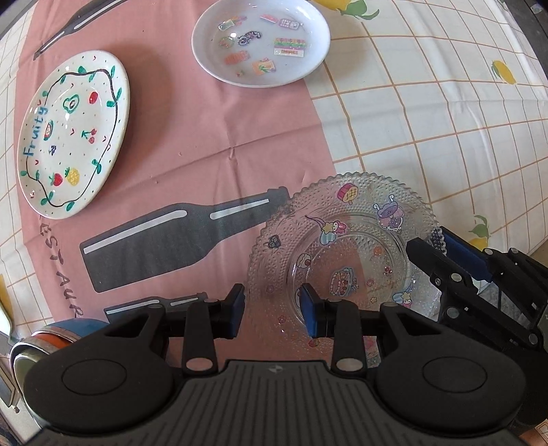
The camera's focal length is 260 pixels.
The distance between the camera and the white sticker bowl located at [260, 41] comes out to 15.3 cm.
The distance between the camera and point [299, 286] comes out to 16.5 cm.
The distance between the camera and point [473, 92] comes out to 16.3 cm.
The distance between the camera and point [410, 41] comes out to 15.7 cm.
The distance between the camera and point [355, 227] comes out to 16.1 cm.
The distance between the camera and point [206, 233] comes out to 17.2 cm.
Relative to the camera, point [341, 294] sits at a depth of 17.1 cm.
